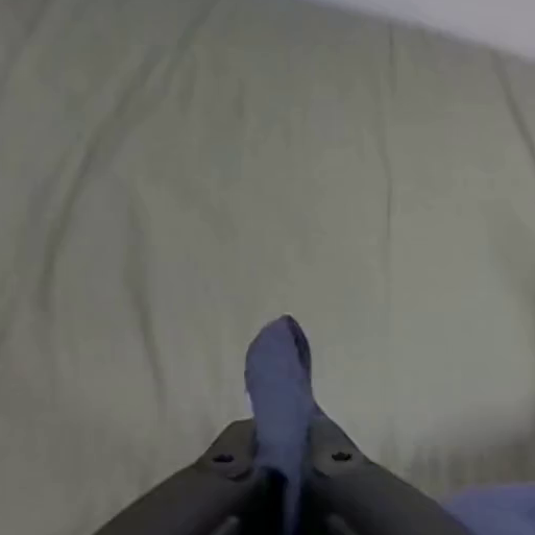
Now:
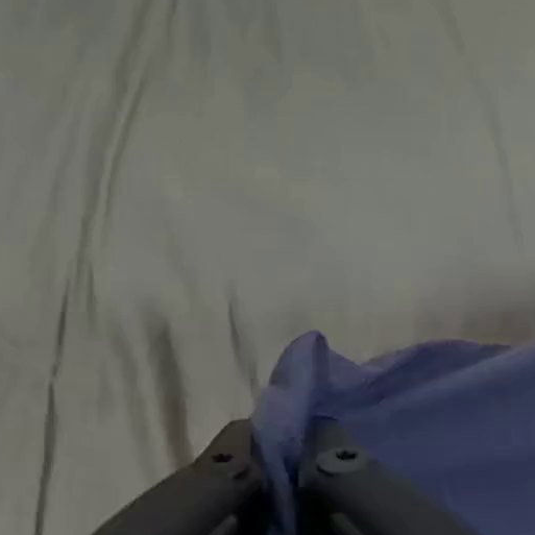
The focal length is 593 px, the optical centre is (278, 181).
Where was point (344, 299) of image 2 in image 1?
[249, 273]
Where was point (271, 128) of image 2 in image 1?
[225, 160]
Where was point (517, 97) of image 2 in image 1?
[419, 182]
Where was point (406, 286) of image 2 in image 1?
[296, 276]
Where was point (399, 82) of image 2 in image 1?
[329, 153]
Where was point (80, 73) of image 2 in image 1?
[95, 93]
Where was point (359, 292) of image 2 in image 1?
[261, 271]
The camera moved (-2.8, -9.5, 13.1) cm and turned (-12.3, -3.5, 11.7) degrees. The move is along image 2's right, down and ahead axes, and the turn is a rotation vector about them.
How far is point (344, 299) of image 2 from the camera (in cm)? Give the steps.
Same point in image 1: (249, 273)
Lens distortion: small
Without the rotation = (249, 273) rotated by (12.3, 3.5, -11.7) degrees = (291, 146)
Shift in y = 146 - 299 = -153 px
Pixels from centre = 146 - 181 = -35 px
Depth = (focal length · move down - pixels from centre · move ahead) / shift = (593 · (-9.5) - (-35) · 13.1) / (-153) = (-5633.5 - (-458.5)) / (-153) = -5175 / (-153) = 33.8 cm
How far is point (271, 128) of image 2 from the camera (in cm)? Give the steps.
Same point in image 1: (225, 160)
Lens distortion: small
Without the rotation = (225, 160) rotated by (12.3, 3.5, -11.7) degrees = (244, 39)
Shift in y = 39 - 128 = -89 px
Pixels from centre = 39 - 181 = -142 px
Depth = (focal length · move down - pixels from centre · move ahead) / shift = (593 · (-9.5) - (-142) · 13.1) / (-89) = (-5633.5 - (-1860.2)) / (-89) = -3773.3 / (-89) = 42.4 cm
